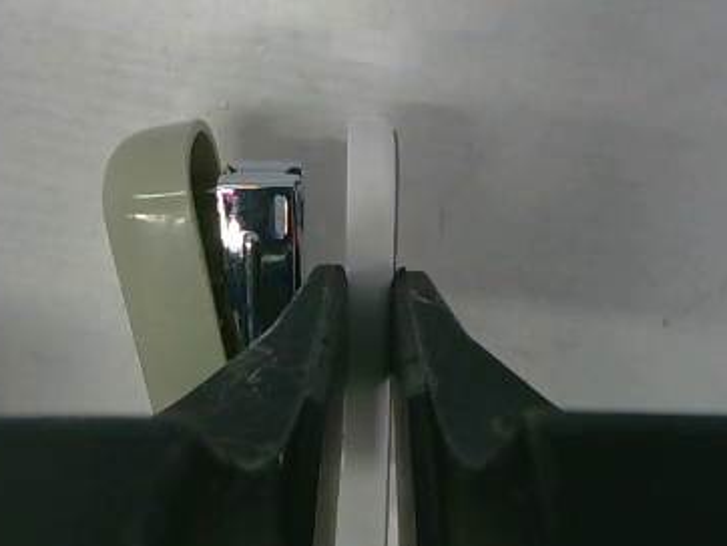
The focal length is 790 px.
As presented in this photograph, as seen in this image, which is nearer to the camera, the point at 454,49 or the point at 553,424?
the point at 553,424

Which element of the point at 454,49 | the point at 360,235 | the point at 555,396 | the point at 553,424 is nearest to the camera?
the point at 553,424

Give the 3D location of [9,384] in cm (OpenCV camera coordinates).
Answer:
(-9.3, 2.9, 21.2)

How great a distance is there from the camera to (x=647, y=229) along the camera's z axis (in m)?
0.18

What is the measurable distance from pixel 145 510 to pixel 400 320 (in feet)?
0.28

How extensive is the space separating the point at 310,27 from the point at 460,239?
0.06 meters

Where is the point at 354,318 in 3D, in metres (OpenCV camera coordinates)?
(-0.001, 0.007, 0.136)

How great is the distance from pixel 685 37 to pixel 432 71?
0.177 ft

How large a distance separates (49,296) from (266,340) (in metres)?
0.12

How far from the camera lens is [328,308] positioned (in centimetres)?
12.0

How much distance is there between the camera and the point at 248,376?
9.3 cm

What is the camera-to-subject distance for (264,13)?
0.551 feet

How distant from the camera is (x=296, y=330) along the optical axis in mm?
110

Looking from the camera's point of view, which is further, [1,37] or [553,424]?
[1,37]

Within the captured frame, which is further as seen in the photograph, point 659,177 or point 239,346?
point 659,177

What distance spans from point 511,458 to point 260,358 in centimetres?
6.3

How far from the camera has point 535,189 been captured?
17.6 cm

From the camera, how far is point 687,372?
0.623 ft

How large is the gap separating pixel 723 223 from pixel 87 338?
15.6 centimetres

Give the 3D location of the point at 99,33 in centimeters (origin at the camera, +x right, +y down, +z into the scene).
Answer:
(-5.9, -5.4, 17.3)

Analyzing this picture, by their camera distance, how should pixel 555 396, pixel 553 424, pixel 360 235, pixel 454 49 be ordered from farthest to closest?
1. pixel 555 396
2. pixel 454 49
3. pixel 360 235
4. pixel 553 424

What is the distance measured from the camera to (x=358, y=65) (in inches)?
6.69

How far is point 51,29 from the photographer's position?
174mm
